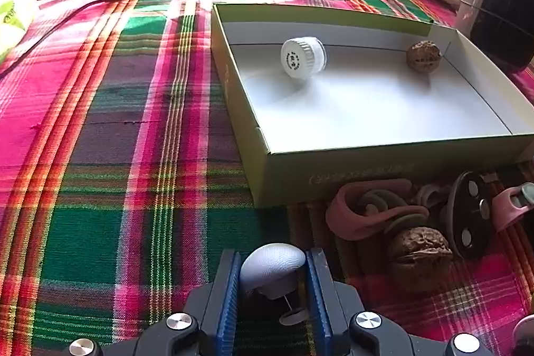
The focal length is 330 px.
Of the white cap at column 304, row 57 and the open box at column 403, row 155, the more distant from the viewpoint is the white cap.
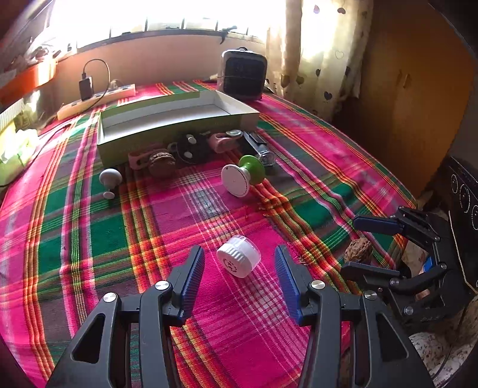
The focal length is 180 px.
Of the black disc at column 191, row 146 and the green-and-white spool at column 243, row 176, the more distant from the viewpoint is the black disc.
